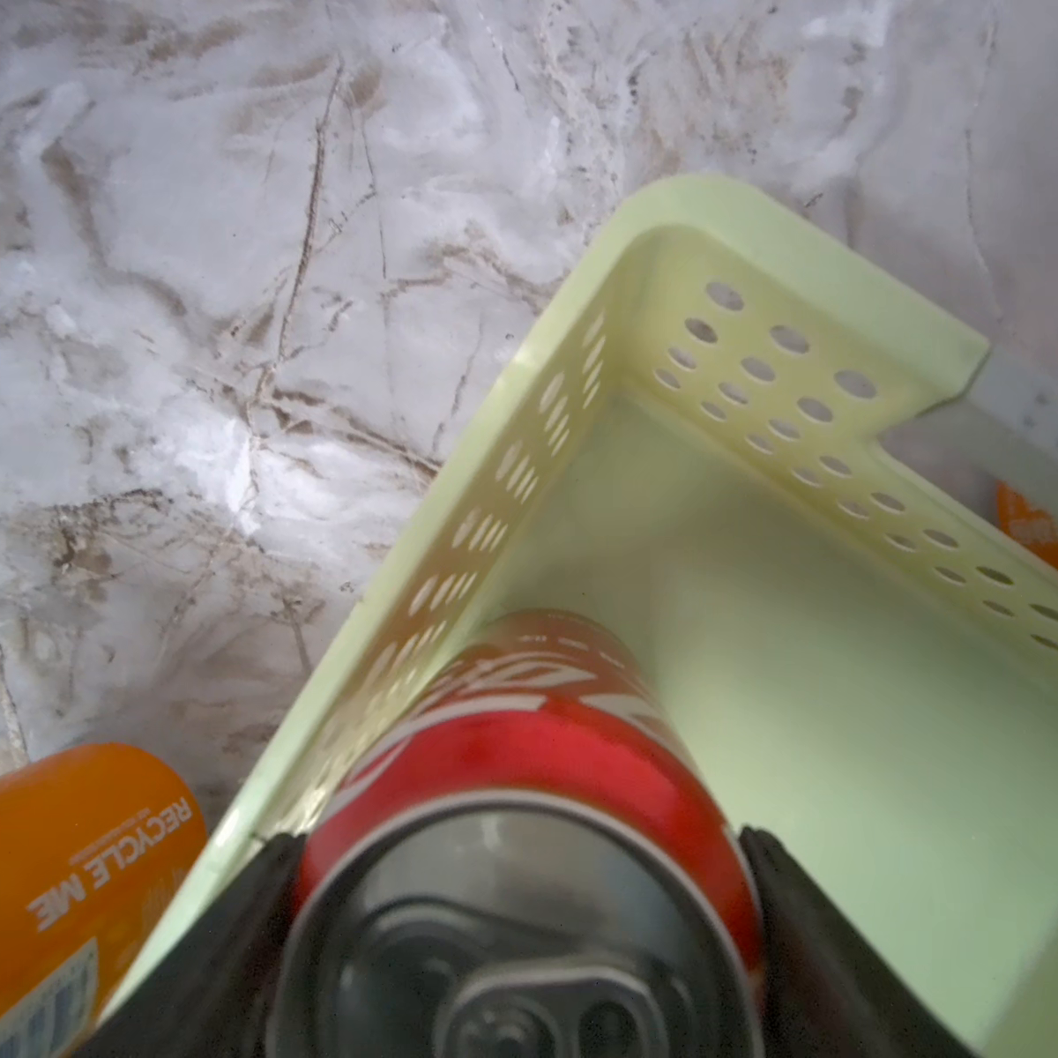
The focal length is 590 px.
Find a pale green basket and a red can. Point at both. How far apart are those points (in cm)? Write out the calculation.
Pale green basket: pixel (987, 758), depth ≈ 17.4 cm
Red can: pixel (528, 909), depth ≈ 6.4 cm
Gap across the image ≈ 13.7 cm
Depth gap = 17.4 - 6.4 = 11.0 cm
Total distance = √(gap across the image² + depth gap²) = √(13.7² + 11.0²) = 17.6 cm
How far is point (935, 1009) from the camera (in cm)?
17.3
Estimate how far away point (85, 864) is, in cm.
14.0
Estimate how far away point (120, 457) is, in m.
0.19
